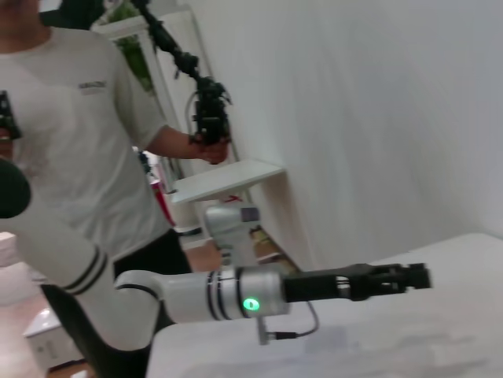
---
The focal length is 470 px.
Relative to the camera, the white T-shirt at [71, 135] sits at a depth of 997 mm.
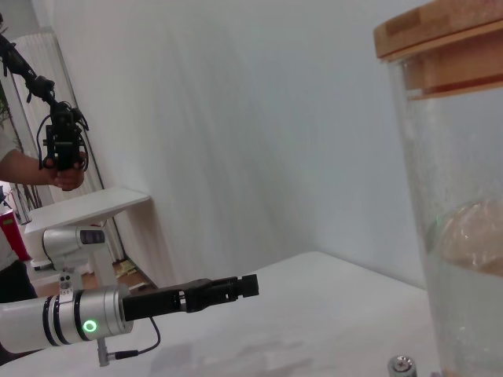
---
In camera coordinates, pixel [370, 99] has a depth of 700 mm.
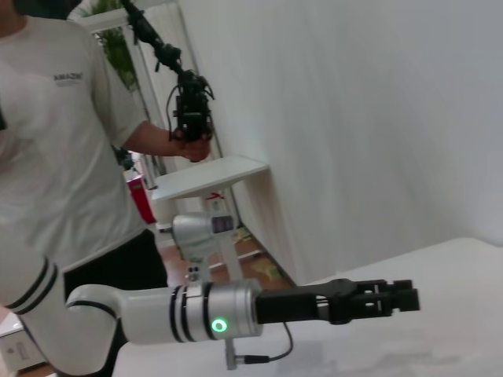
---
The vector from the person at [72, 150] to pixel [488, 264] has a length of 808 mm.
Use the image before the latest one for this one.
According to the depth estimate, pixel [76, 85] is 2865 mm from the camera.
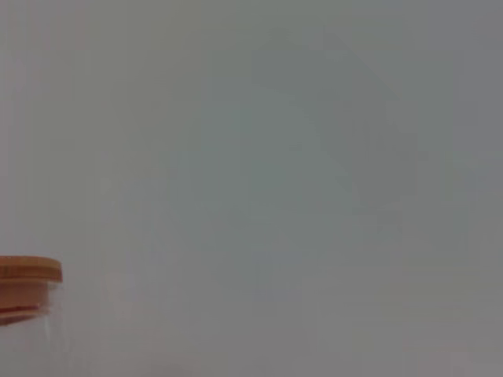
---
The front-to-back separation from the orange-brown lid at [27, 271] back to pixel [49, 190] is 109 mm.
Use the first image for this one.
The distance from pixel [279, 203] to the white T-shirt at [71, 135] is 1565 mm.
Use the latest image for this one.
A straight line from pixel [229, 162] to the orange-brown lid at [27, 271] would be 171 mm long.
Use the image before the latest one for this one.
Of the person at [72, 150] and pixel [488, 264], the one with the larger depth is the person at [72, 150].
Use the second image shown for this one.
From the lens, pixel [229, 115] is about 1136 mm away.
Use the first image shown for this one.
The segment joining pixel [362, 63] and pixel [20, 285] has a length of 2880 mm.
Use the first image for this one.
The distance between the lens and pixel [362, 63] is 1089 mm.
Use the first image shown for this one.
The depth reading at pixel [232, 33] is 2288 mm.
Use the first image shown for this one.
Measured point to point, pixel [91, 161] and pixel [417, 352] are 758 mm apart.
